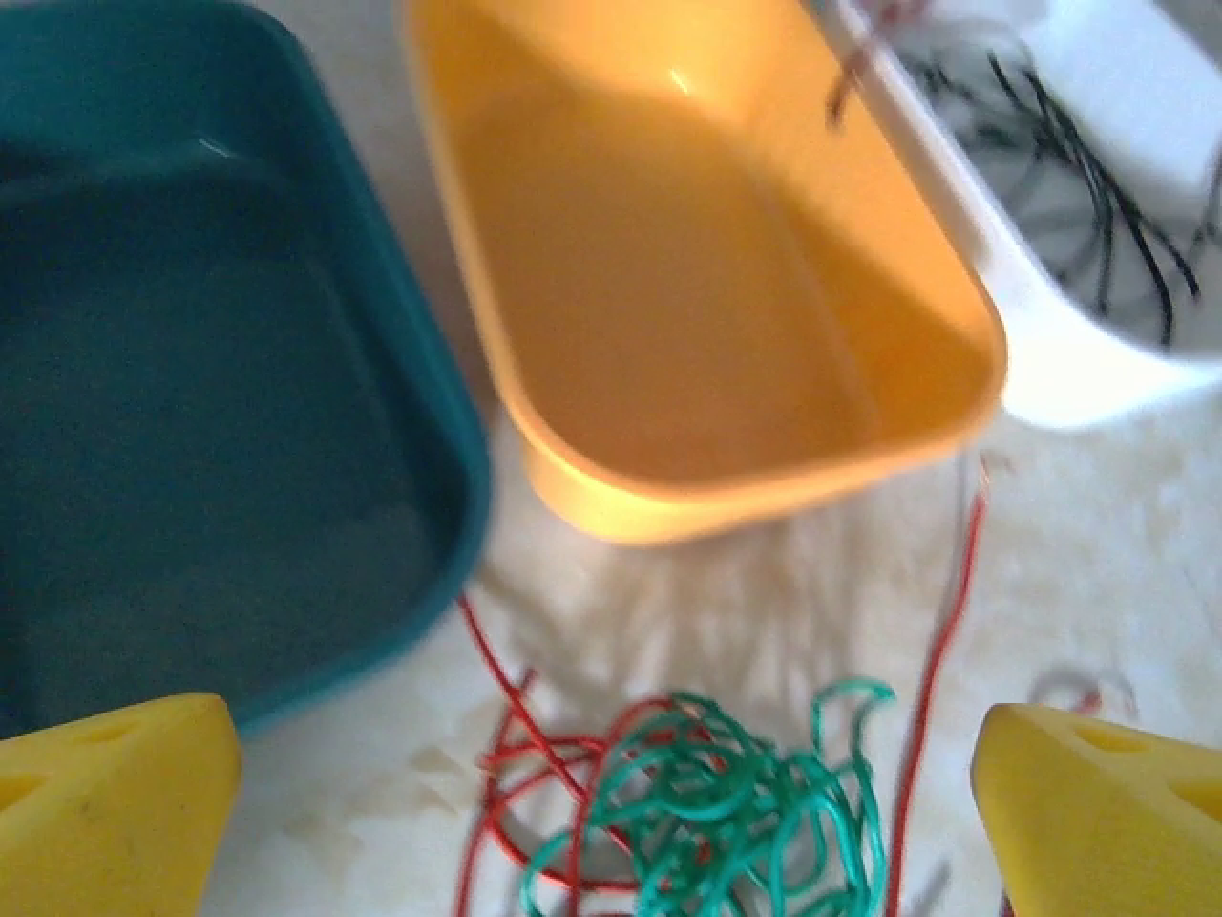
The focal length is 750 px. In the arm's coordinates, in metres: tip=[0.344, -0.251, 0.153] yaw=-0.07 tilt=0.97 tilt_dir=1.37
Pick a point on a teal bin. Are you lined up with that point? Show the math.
Teal bin: pixel (243, 453)
Where the gripper would land, going straight down: (509, 812)
Offset right in the image ≈ -0.094 m
Offset up in the image ≈ 0.105 m
Image right, in the arm's axes = (cos(yaw), sin(yaw)) = (cos(-0.07), sin(-0.07)) = (0.998, -0.070)
Image up, in the arm's axes = (-sin(yaw), cos(yaw)) = (0.070, 0.998)
Move = offset right × image right + offset up × image up = -0.094 × (0.998, -0.070) + 0.105 × (0.070, 0.998) = (-0.086, 0.111) m
Target = tip + move = (0.344, -0.251) + (-0.086, 0.111) = (0.258, -0.140) m
Length of the move = √((-0.086)² + 0.111²) = 0.140 m
Lined up (within 0.02 m)? 0.140 ≥ 0.02, so no
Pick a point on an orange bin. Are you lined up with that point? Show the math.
Orange bin: pixel (736, 323)
Where the gripper would land, going straight down: (509, 812)
Offset right in the image ≈ 0.079 m
Offset up in the image ≈ 0.180 m
Image right, in the arm's axes = (cos(yaw), sin(yaw)) = (cos(-0.07), sin(-0.07)) = (0.998, -0.070)
Image up, in the arm's axes = (-sin(yaw), cos(yaw)) = (0.070, 0.998)
Move = offset right × image right + offset up × image up = 0.079 × (0.998, -0.070) + 0.180 × (0.070, 0.998) = (0.091, 0.174) m
Target = tip + move = (0.344, -0.251) + (0.091, 0.174) = (0.435, -0.077) m
Length of the move = √(0.091² + 0.174²) = 0.196 m
Lined up (within 0.02 m)? 0.196 ≥ 0.02, so no
